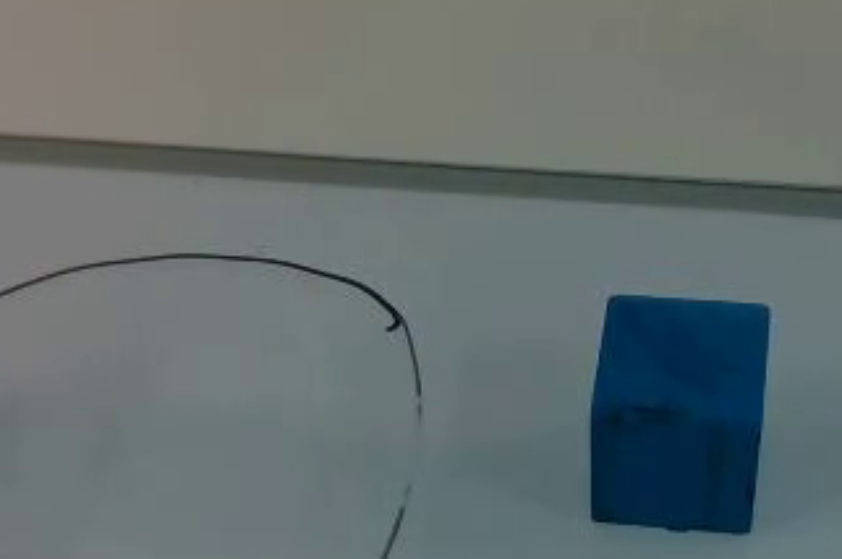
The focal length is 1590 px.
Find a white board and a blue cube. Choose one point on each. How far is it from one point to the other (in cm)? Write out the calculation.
White board: at (121, 508), depth ≈ 49.3 cm
Blue cube: at (683, 364), depth ≈ 45.6 cm
Difference in the image plane ≈ 17.7 cm
Depth difference = 49.3 - 45.6 = 3.7 cm
Straight-line distance = √(difference in the image plane² + depth difference²) = √(17.7² + 3.7²) = 18.1 cm
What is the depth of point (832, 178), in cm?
59.9
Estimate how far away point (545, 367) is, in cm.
53.0
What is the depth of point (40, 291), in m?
0.56
